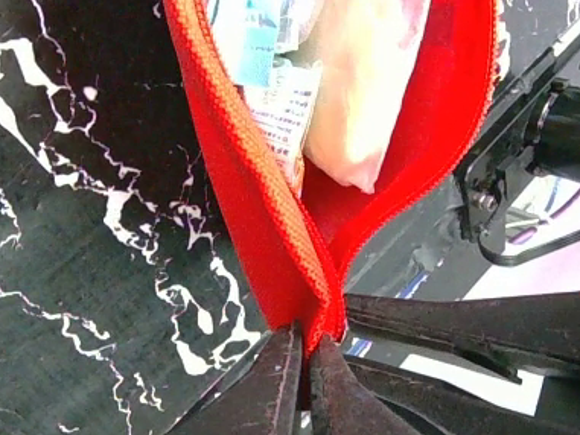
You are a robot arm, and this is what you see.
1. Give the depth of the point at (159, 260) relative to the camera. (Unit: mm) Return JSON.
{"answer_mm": 232}
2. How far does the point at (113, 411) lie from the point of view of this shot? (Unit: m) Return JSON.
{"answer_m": 0.239}
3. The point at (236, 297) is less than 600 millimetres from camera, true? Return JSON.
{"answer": true}
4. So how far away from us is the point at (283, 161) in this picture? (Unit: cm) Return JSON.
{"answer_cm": 16.5}
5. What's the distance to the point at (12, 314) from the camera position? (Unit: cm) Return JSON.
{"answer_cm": 19.7}
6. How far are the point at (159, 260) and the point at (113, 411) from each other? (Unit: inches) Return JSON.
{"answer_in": 2.6}
